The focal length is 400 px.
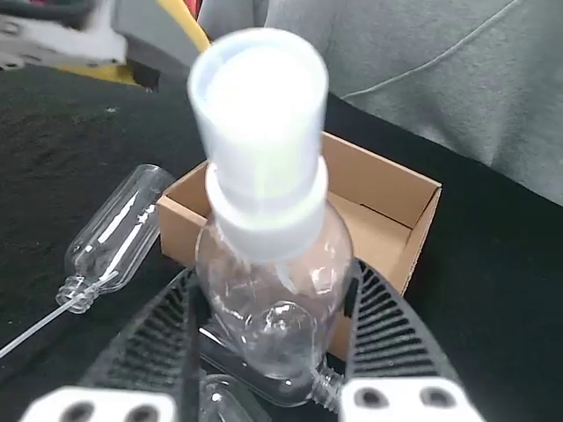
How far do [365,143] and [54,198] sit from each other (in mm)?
305

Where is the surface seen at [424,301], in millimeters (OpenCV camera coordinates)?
(109, 70, 294)

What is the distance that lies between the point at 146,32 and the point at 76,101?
0.33 meters

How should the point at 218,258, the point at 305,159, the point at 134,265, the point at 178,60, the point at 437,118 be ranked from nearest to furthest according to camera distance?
the point at 305,159, the point at 218,258, the point at 178,60, the point at 134,265, the point at 437,118

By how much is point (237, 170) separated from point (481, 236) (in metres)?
0.34

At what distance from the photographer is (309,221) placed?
88 millimetres

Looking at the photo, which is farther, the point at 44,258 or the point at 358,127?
the point at 358,127

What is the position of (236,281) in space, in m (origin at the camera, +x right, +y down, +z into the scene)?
(-0.011, 0.020, 0.108)

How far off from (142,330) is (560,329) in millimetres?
321

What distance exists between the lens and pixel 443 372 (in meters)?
0.08

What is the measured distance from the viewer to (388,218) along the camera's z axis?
14.12 inches

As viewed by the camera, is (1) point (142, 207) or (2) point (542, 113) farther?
(2) point (542, 113)

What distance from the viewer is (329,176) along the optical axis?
372mm

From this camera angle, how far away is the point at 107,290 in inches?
9.44

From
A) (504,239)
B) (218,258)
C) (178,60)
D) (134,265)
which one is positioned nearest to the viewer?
(218,258)

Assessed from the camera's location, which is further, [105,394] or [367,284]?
[367,284]

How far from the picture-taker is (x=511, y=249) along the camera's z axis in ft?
1.15

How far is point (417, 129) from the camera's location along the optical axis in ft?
1.54

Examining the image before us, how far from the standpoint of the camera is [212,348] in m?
0.23

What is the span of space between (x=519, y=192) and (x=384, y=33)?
8.49 inches

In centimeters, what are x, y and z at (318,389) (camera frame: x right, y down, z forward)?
(2.3, 10.0, 22.0)

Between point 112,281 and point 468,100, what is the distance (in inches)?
14.84

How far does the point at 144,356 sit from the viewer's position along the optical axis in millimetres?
90
